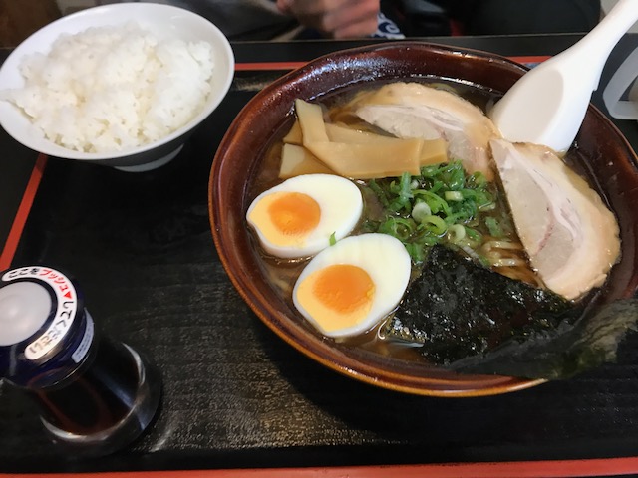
camera-to-nori seaweed sheet at (472, 310) distance (m): 0.335
distance from camera to the egg yolk at (337, 295) (m): 0.330
camera range to the chashu pork slice at (556, 217) (m): 0.353
the egg white at (376, 266) observed depth (m): 0.337
spatial distance the soft-boiled egg half at (353, 284) to the nori seaweed sheet at (472, 310) (m): 0.053
the spot at pixel (539, 131) depth from viewpoint (m): 0.373
